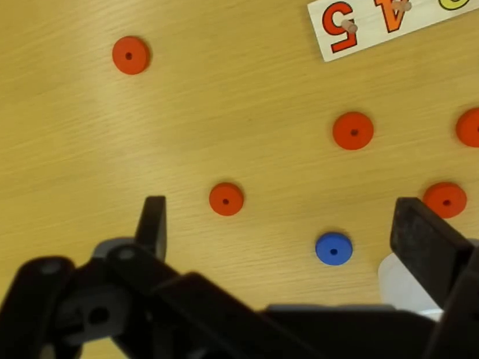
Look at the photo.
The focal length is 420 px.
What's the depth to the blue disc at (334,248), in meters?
0.457 m.

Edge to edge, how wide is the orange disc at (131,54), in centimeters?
3.7 cm.

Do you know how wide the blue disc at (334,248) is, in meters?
0.038 m.

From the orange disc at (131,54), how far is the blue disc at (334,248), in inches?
11.6 in.

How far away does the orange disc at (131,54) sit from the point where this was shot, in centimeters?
42.5 cm.

